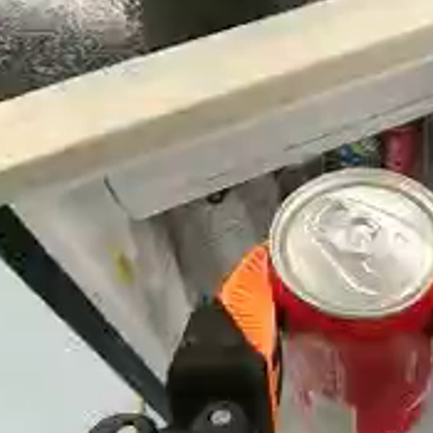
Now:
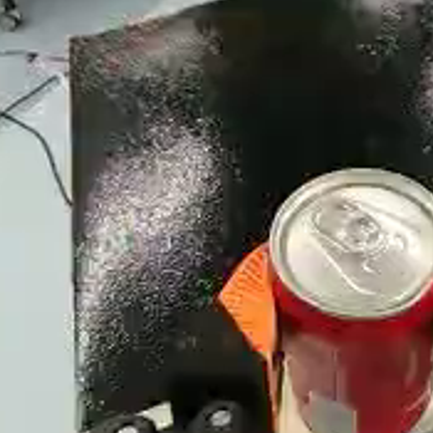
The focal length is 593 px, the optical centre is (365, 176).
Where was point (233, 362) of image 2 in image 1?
on the gripper
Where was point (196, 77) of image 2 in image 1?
out of view
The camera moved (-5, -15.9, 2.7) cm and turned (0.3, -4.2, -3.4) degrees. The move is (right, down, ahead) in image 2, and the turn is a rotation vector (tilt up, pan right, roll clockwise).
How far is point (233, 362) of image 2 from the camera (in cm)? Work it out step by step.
Match in image 1: it moves with the camera, so can't triangulate
Depth ~ 13.2 cm
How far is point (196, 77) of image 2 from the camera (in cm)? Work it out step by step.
Match in image 1: out of view, so can't triangulate
Depth ~ 44.7 cm
